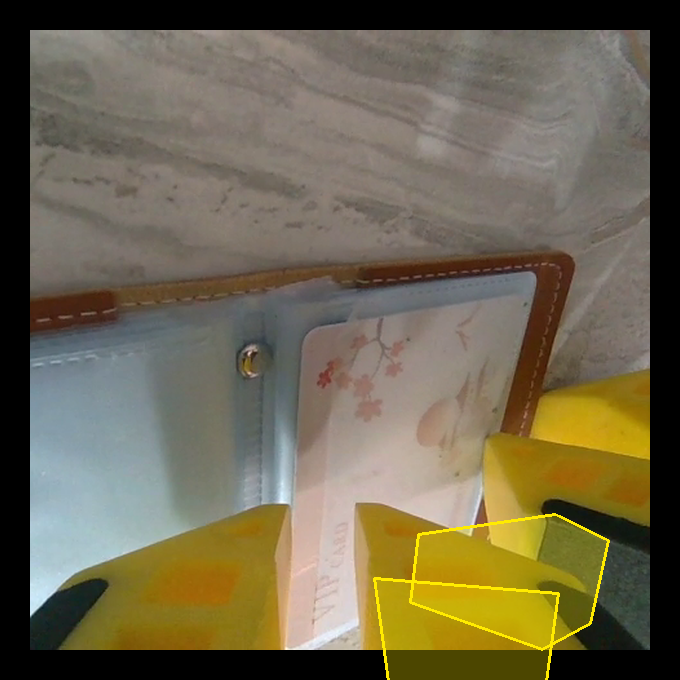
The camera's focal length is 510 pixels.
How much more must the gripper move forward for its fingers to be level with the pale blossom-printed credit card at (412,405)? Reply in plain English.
Along the tool axis, the pale blossom-printed credit card at (412,405) sits beyond the tool tip by 1.0 inches.
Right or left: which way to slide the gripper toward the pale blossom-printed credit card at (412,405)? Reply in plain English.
Horizontally, the pale blossom-printed credit card at (412,405) is offset from the gripper to the right.
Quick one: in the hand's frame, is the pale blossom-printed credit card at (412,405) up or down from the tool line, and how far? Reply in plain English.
According to the wrist camera, the pale blossom-printed credit card at (412,405) sits relative to the claw's center line at 0.5 inches up.
